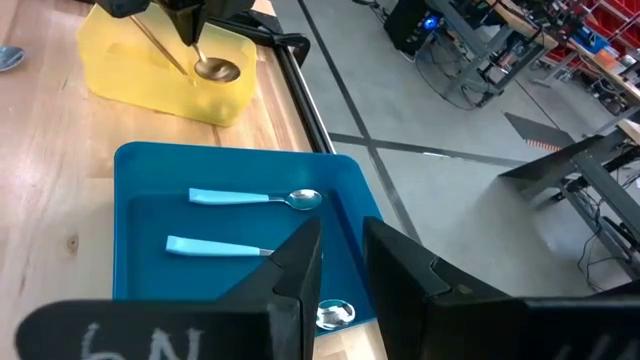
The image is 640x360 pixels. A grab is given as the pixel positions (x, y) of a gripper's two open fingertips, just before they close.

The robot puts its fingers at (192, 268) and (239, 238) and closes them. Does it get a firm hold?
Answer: No

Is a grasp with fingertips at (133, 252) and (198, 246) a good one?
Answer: No

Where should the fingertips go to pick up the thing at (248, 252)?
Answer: [[216, 269], [218, 237]]

